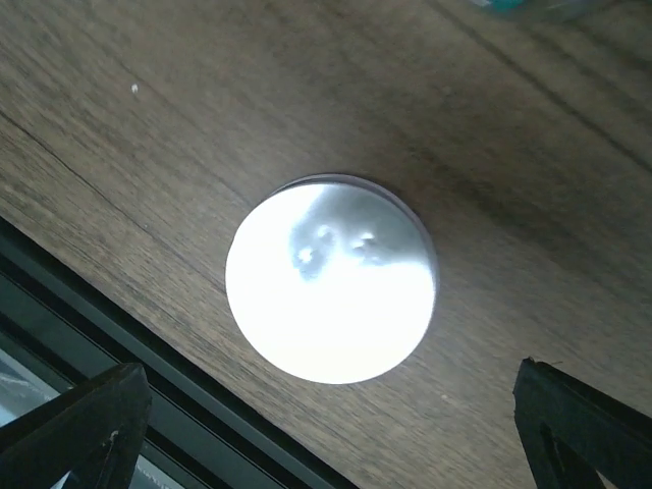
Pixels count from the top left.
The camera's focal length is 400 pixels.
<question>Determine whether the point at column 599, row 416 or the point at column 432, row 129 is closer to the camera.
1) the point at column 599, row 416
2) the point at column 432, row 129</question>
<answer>1</answer>
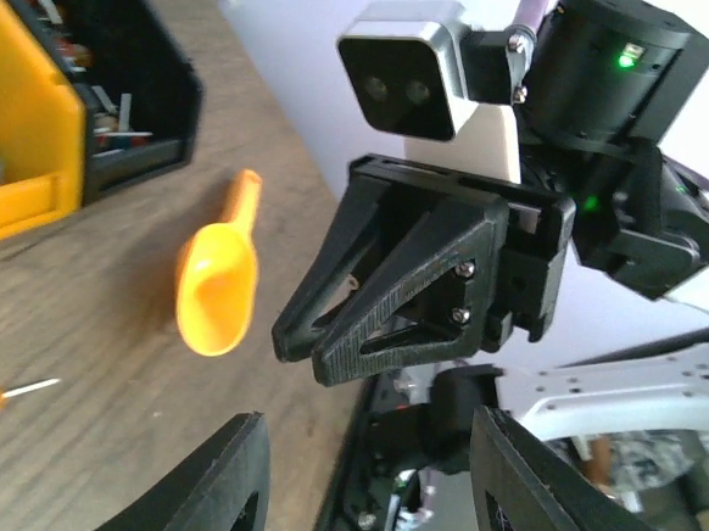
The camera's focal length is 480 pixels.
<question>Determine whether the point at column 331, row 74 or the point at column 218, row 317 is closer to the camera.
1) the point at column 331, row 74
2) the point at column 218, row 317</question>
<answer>2</answer>
